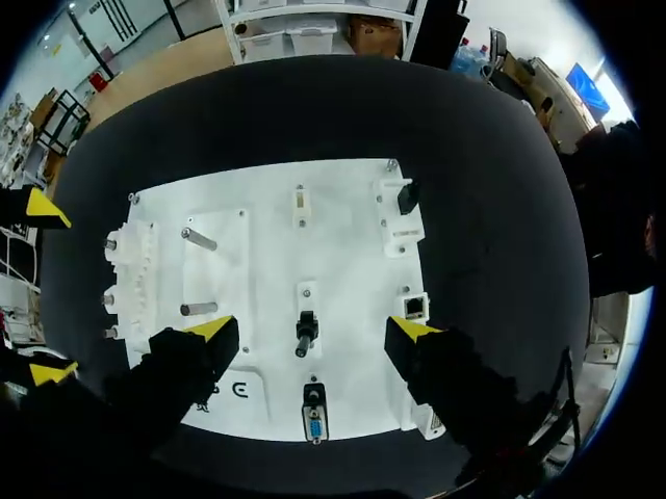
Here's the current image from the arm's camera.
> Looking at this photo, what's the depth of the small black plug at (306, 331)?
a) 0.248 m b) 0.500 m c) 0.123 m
c) 0.123 m
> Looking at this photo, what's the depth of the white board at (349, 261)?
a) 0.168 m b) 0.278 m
a) 0.168 m
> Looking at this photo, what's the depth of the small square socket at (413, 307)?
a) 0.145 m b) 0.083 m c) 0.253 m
a) 0.145 m
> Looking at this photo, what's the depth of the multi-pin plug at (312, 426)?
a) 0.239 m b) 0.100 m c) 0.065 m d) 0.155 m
b) 0.100 m
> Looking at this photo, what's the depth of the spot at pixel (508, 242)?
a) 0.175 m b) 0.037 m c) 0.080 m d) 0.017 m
a) 0.175 m
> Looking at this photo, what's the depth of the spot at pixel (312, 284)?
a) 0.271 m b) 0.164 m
b) 0.164 m
